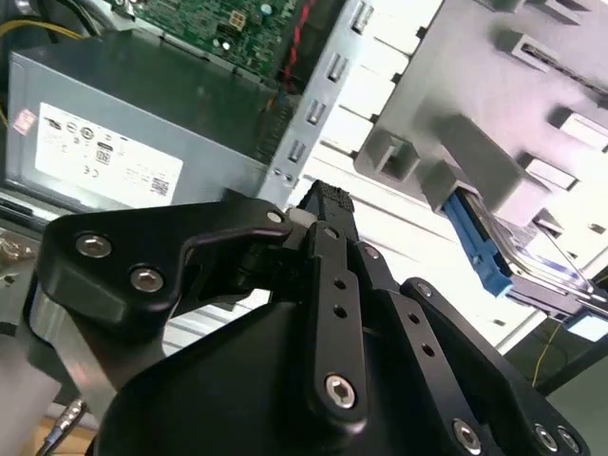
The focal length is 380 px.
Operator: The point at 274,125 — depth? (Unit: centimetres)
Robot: Close to 26.2cm.
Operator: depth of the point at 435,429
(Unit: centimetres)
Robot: Close to 6.7cm.
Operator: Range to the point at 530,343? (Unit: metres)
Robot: The point at 530,343 sits about 1.647m away.
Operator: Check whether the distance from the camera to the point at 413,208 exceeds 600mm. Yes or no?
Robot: No
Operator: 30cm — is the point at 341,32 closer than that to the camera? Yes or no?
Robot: Yes
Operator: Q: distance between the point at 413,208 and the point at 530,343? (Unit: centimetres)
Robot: About 162.6cm, straight-line.
